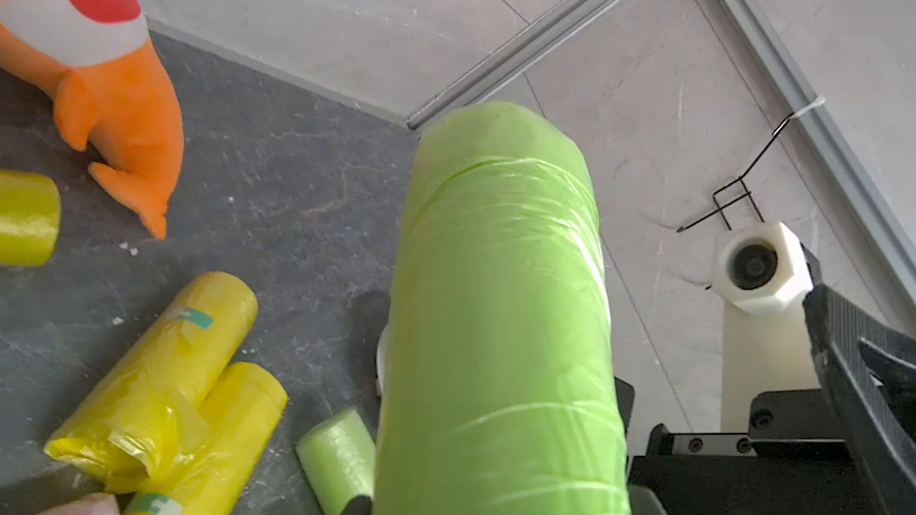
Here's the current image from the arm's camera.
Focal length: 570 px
the yellow roll at pixel (135,428) width across:
0.055 m
depth reading for the yellow roll at pixel (135,428):
0.303 m
